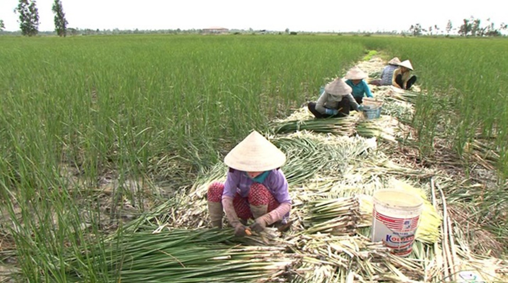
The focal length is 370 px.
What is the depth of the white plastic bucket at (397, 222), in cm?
157.4
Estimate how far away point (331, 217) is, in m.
1.810
